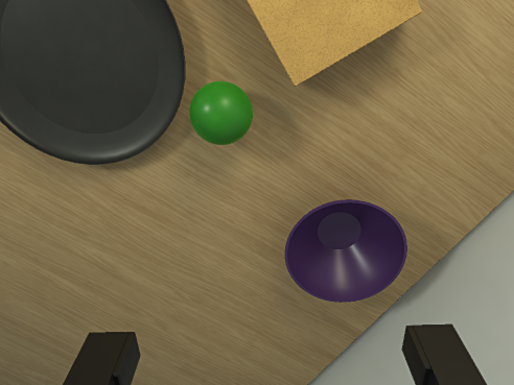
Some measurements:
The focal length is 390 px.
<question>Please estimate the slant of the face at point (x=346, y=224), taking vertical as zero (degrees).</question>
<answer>90</answer>
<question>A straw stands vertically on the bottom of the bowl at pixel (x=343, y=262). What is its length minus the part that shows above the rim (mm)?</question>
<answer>52</answer>
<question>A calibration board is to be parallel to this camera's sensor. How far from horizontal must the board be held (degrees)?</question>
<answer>25</answer>
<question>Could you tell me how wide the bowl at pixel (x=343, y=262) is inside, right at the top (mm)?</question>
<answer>135</answer>
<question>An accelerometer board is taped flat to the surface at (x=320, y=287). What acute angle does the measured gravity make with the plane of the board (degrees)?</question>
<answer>30</answer>
